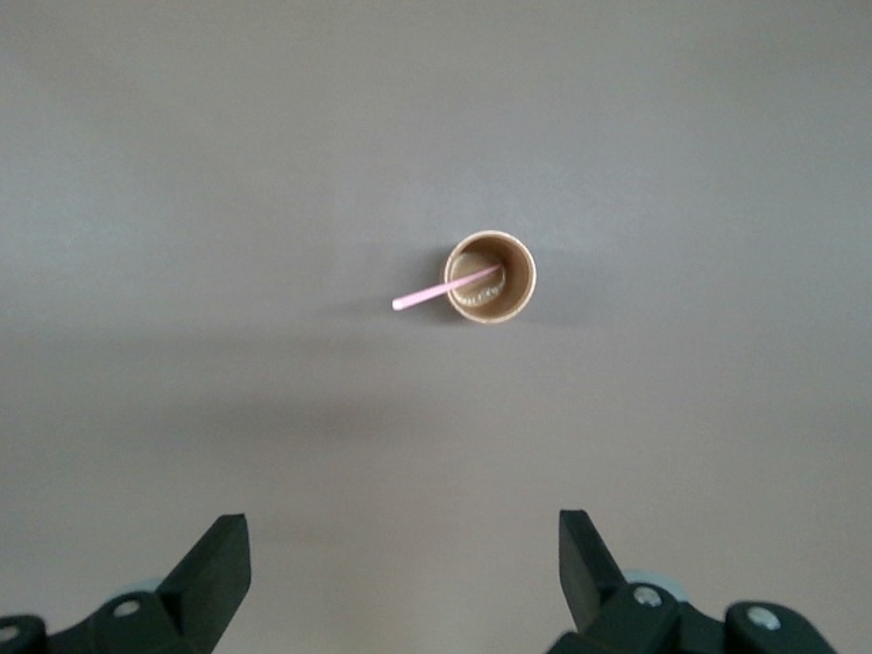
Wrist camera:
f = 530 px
Relative to the claw's center line in the wrist camera, how far up or down is the pale-pink chopstick? No need to be exact. -> Around 6 cm up, I think.
How far forward, along the gripper's axis, is the pale-pink chopstick from the tips of the jaws? No need to be exact. -> 30 cm in the pointing direction.
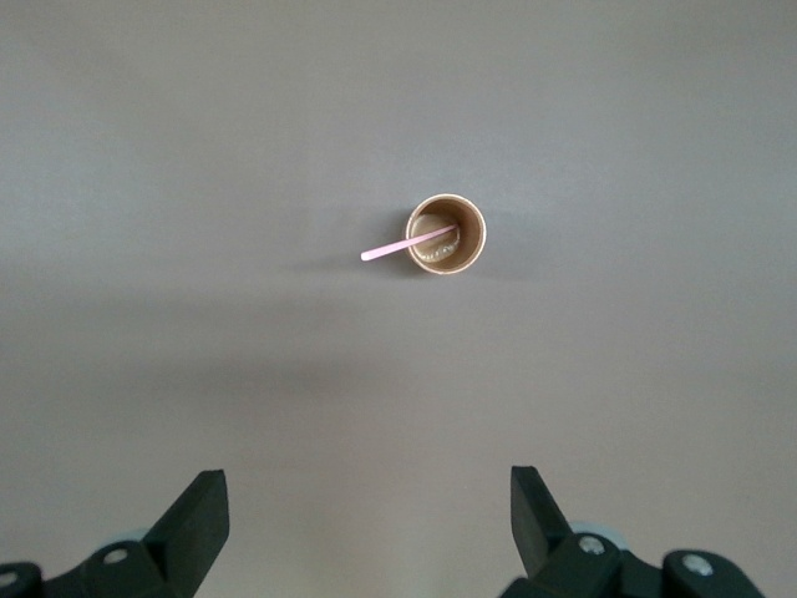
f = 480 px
Relative to the claw's center line in the wrist camera, how far up or down is the pale-pink chopstick? No need to be exact. -> Around 7 cm up, I think.
How far forward, along the gripper's axis, is the cup from the tips of the jaws? No need to be exact. -> 41 cm in the pointing direction.
